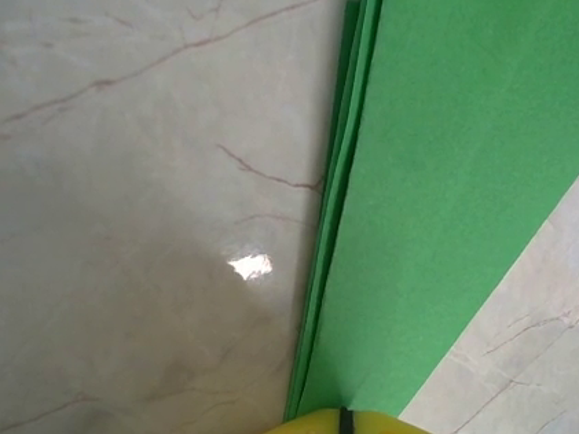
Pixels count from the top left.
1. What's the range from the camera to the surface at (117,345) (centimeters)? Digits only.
6.4
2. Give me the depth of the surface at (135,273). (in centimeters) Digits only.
6.3
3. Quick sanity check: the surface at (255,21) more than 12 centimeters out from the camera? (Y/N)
N
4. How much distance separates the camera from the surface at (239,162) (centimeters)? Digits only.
6.7
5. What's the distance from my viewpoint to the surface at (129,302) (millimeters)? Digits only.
64
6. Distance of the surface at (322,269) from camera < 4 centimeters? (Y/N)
N
